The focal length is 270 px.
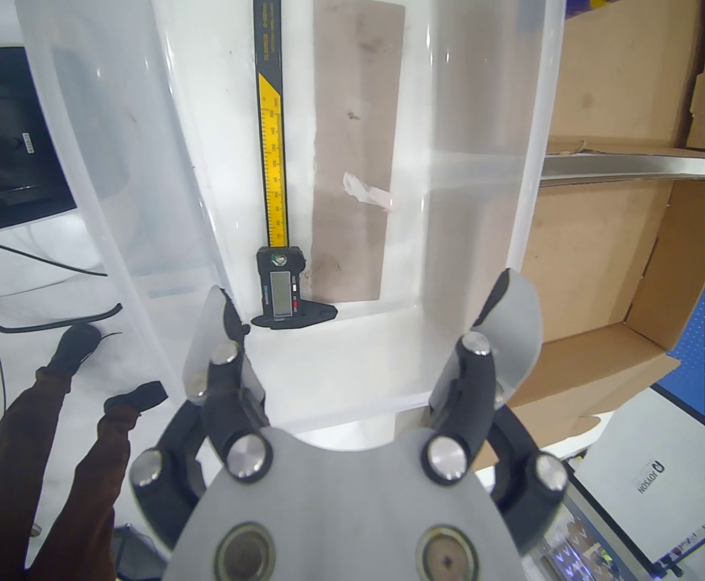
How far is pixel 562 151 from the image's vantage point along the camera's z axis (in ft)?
0.724

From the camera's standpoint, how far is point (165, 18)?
13.7cm

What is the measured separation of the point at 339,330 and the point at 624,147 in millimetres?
328

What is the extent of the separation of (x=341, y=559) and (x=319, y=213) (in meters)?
0.190

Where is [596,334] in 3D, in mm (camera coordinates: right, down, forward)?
(327, 73, 335)

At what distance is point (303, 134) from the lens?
7.02 inches

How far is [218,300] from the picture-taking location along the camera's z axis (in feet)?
0.335

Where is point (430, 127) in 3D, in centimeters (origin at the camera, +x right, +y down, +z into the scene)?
(5.9, -11.3, 19.2)

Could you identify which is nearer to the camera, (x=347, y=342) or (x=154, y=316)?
(x=154, y=316)

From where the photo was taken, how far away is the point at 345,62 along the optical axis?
0.165 metres

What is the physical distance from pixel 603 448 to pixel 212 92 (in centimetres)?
347.1

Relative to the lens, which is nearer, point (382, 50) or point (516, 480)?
point (516, 480)

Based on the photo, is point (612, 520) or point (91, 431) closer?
point (91, 431)

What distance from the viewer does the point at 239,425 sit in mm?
67

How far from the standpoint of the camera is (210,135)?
167 mm

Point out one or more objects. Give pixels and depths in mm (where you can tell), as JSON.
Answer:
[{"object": "caliper", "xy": [272, 164], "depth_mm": 175}, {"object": "clear bin", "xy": [531, 164]}, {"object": "brown sheet", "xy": [356, 137], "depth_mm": 186}]

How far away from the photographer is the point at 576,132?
0.716 ft

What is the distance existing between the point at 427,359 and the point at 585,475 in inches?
140.27
